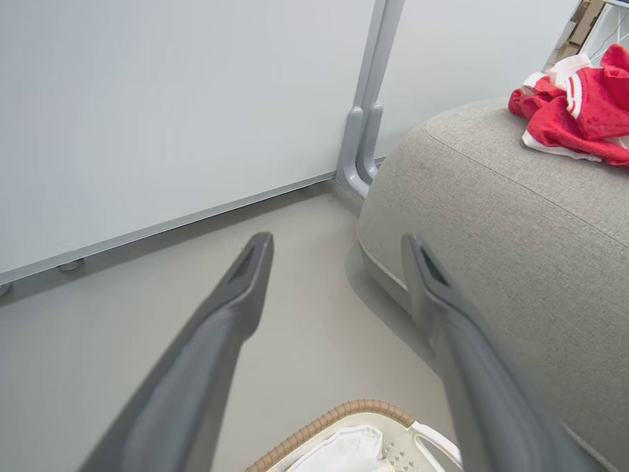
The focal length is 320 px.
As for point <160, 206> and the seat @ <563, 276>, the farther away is point <160, 206>.
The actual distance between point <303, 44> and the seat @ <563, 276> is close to 485 millimetres.
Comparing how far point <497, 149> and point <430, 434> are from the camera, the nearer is point <430, 434>.
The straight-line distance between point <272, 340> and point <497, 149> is 419 millimetres.
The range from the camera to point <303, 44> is 503 millimetres.
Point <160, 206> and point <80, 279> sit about 183 millimetres from each other.
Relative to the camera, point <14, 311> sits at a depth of 479 millimetres.
